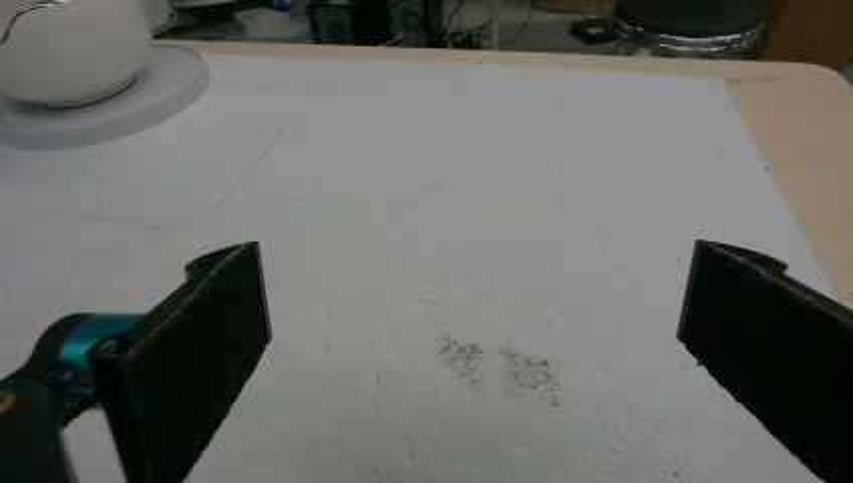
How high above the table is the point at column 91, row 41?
6cm
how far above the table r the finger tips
8cm
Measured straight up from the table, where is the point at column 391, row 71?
0cm
